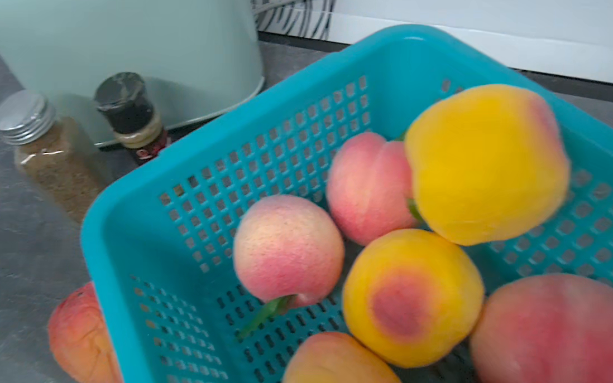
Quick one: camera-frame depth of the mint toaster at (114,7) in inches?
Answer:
11 inches
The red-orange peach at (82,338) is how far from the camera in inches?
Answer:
8 inches
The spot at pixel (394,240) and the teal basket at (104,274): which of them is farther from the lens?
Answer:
The spot at pixel (394,240)
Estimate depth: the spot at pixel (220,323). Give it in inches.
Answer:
11 inches
